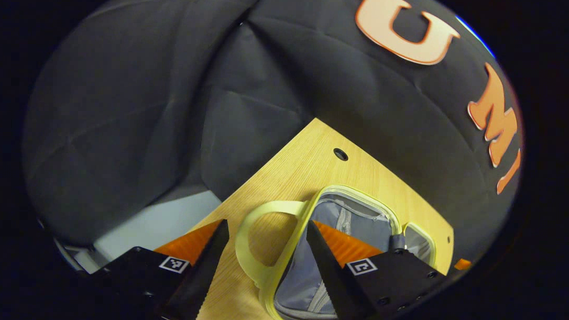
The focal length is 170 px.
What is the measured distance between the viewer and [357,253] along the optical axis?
0.288 ft

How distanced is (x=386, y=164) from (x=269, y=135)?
0.54 metres

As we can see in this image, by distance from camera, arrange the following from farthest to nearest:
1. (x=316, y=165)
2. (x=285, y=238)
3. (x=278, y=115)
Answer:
(x=278, y=115) > (x=316, y=165) > (x=285, y=238)

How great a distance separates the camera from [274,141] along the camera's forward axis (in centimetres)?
76.8

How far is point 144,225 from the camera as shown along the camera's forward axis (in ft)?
2.52

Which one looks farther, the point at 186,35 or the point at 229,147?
the point at 229,147

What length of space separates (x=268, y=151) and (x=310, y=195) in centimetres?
47.7

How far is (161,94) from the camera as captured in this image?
1.414ft

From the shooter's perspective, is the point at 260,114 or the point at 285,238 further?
the point at 260,114

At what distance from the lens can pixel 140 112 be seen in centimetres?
40.2

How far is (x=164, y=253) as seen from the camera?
0.07 meters

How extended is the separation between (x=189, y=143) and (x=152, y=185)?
14.52 inches

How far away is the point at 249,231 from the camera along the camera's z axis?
23.4 centimetres

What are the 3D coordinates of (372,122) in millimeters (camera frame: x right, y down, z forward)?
(325, -151, 542)

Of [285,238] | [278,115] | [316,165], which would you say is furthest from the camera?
[278,115]

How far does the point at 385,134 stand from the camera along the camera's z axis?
1.770 feet

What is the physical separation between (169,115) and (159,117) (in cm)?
4.9

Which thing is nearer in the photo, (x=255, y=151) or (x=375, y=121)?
(x=375, y=121)

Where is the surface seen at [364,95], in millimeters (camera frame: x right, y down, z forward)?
(284, -246, 493)

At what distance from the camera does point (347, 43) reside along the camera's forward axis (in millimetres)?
392

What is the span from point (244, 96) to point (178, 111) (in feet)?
0.96

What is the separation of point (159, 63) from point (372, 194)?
812 mm

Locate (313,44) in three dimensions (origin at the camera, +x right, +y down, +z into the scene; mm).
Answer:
(113, -451, 448)
